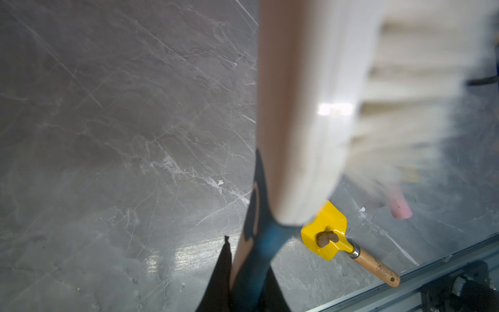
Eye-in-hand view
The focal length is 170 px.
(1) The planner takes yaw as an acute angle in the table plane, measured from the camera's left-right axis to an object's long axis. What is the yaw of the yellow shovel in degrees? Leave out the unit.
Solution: 38
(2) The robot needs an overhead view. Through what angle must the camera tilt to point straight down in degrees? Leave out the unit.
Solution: 18
